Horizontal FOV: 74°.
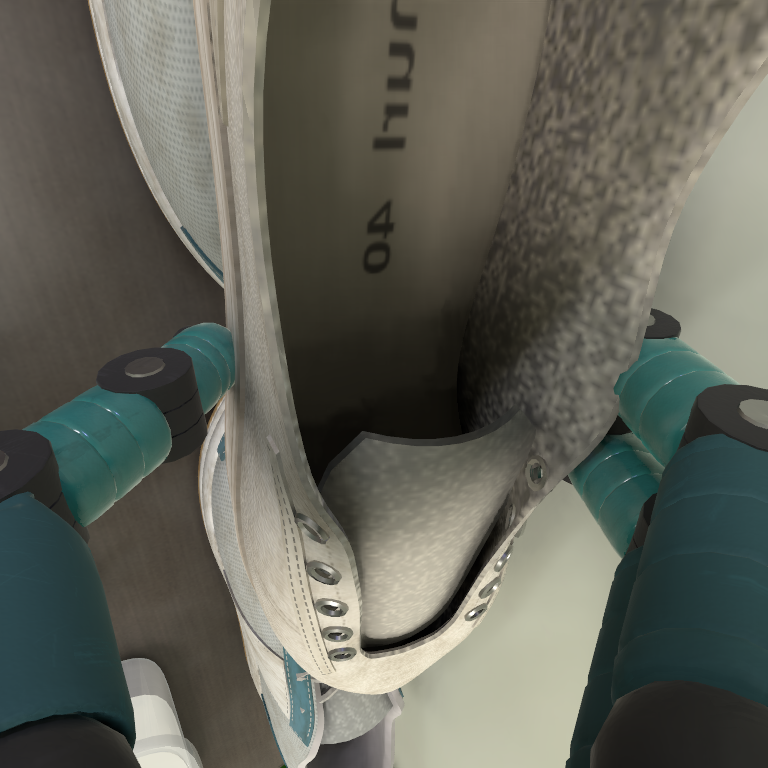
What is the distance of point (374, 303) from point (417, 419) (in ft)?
0.14

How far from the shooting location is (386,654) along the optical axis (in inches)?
6.07

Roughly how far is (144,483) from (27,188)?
0.14 meters

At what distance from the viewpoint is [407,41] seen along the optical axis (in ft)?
0.30

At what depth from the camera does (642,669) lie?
0.04 meters

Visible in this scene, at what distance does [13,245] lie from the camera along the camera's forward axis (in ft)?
0.59

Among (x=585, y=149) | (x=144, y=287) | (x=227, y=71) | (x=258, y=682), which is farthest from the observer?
(x=258, y=682)

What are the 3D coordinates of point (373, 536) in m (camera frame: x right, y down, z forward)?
(-0.002, 0.033, 0.110)

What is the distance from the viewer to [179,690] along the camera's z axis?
337 mm

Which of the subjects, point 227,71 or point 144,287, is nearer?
point 227,71

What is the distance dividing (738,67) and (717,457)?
0.05 metres

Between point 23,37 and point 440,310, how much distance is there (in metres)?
0.16

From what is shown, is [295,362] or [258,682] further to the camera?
[258,682]

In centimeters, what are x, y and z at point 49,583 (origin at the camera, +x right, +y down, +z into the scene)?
(-4.0, 2.4, 6.1)

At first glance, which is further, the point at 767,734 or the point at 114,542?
the point at 114,542

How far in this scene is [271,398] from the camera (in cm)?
8.0

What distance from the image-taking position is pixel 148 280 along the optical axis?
8.10 inches

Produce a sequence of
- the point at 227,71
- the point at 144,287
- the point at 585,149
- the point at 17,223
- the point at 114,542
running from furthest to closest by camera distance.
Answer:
the point at 114,542
the point at 144,287
the point at 17,223
the point at 585,149
the point at 227,71

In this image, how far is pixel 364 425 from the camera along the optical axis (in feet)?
0.47

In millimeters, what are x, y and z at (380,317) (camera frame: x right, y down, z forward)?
(-1, -16, 124)

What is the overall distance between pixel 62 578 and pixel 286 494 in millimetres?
37

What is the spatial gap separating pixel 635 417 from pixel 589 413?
11 millimetres

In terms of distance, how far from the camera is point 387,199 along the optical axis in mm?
107
